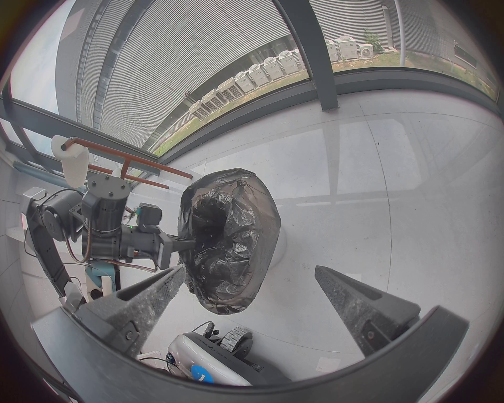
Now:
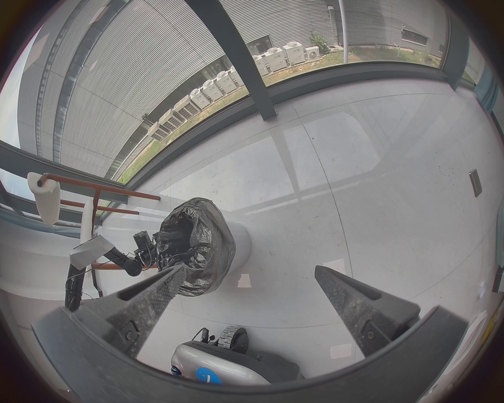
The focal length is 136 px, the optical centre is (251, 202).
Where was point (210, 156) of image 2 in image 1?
[253, 141]
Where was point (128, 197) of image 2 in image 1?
[160, 171]
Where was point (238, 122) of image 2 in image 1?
[290, 108]
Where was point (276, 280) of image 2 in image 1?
[301, 295]
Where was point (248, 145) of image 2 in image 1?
[301, 135]
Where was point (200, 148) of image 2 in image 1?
[243, 130]
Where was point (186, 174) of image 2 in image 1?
[224, 156]
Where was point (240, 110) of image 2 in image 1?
[296, 94]
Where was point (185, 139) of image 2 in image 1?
[228, 119]
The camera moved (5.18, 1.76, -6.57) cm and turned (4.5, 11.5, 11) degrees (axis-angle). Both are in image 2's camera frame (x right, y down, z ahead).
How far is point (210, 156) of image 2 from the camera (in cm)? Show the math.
In image 1: (253, 141)
Lens distortion: small
Without the rotation = (253, 141) rotated by (-4.5, -11.5, -11) degrees = (215, 155)
Parallax in x = 215 - 210 = 5 px, too small to triangulate
Depth by eye ≈ 65.2 cm
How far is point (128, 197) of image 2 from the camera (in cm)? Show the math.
In image 1: (160, 171)
Lens distortion: too large to triangulate
Depth by eye ≈ 105.2 cm
